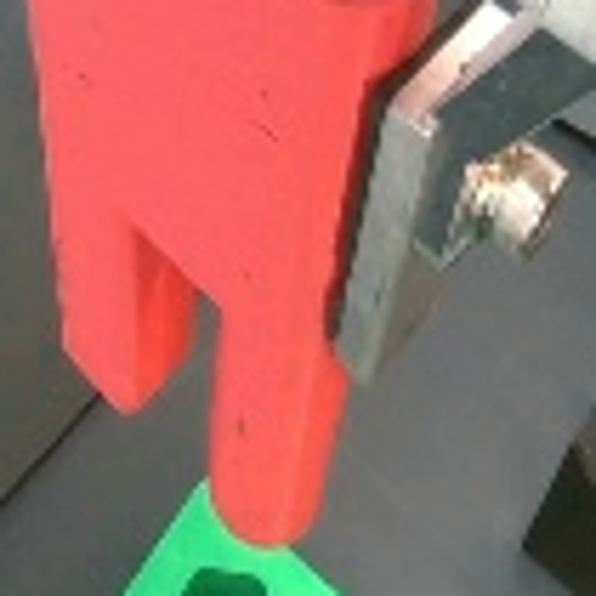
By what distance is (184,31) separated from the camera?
13.1 centimetres

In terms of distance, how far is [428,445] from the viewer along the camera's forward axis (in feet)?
1.64

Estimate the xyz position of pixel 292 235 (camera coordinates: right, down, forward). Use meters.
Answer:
(-0.001, -0.007, 0.141)

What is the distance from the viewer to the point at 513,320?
0.55m

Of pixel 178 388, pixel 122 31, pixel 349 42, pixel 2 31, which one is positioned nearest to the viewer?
pixel 349 42

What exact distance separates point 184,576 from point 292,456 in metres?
0.24

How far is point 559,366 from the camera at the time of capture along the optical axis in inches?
21.06

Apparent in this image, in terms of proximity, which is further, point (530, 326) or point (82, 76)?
point (530, 326)

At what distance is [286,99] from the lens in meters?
0.13

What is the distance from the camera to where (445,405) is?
51.3 centimetres

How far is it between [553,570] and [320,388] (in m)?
0.34

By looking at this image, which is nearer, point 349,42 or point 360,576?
point 349,42

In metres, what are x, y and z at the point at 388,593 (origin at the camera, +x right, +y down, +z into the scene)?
(0.044, 0.111, 0.453)

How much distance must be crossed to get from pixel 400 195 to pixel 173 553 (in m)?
0.30

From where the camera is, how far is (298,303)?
0.486ft

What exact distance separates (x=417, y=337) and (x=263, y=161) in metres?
0.41

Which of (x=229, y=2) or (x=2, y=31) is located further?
(x=2, y=31)

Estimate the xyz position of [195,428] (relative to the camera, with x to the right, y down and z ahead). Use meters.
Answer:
(-0.057, 0.054, 0.487)

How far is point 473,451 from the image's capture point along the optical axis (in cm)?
50.0

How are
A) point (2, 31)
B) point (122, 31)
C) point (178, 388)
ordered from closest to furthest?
1. point (122, 31)
2. point (2, 31)
3. point (178, 388)

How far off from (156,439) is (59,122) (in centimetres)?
33.1

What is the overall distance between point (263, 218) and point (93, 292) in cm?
5.5

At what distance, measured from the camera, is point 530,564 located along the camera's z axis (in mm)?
471
